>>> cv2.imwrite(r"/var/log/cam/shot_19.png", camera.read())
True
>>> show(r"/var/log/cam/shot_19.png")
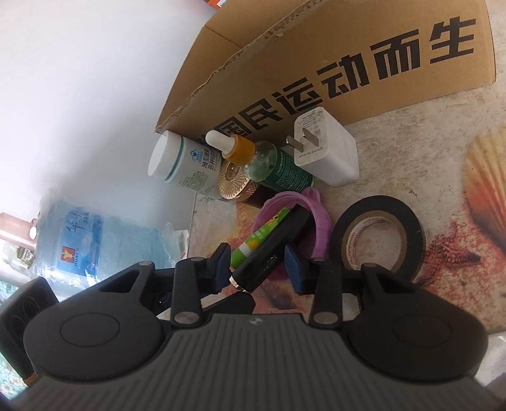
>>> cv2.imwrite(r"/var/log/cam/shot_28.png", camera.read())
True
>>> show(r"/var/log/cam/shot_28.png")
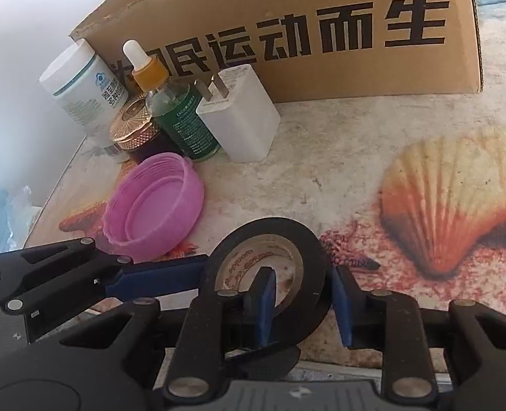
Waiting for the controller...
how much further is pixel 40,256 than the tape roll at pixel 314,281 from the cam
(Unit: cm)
2.7

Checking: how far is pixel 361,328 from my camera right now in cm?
9.2

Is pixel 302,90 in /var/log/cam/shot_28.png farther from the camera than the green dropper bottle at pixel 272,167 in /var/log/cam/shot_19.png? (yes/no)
Yes.

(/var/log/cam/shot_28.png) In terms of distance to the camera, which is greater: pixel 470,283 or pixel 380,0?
pixel 380,0

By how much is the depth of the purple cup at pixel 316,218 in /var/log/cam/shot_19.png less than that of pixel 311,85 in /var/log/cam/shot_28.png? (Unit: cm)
8.1

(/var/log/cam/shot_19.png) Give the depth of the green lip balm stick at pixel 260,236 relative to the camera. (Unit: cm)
17.1

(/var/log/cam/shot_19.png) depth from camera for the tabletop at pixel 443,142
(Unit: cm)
12.2

